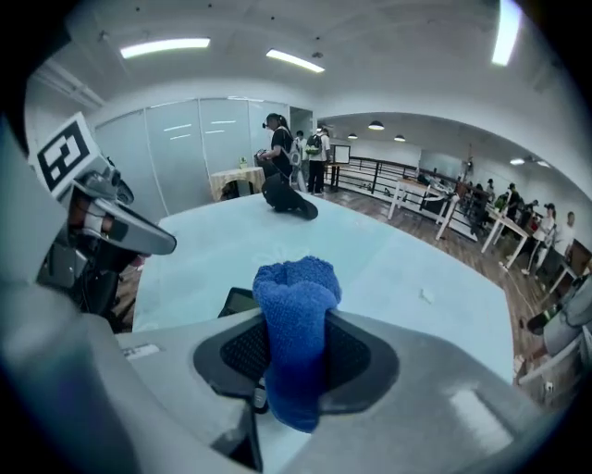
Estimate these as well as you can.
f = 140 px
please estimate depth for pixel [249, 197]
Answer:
Pixel [249, 197] has a depth from the camera of 29.5 inches.
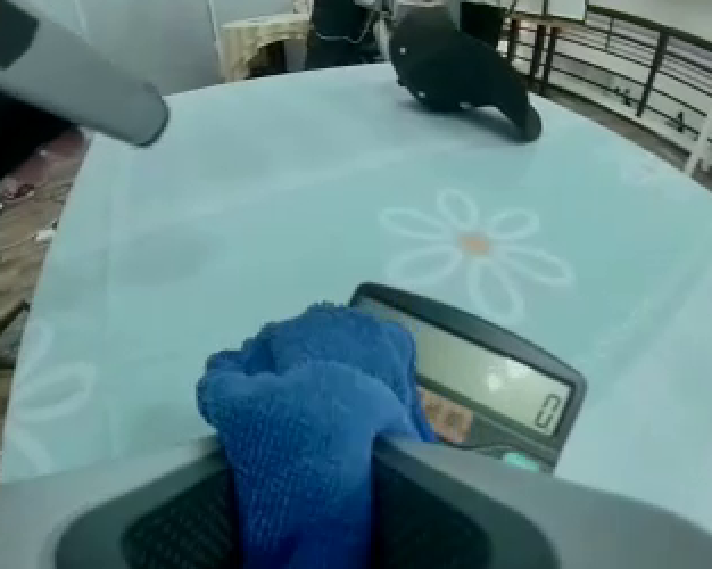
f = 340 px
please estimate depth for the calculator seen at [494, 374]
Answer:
The calculator seen at [494, 374] has a depth from the camera of 5.5 inches.
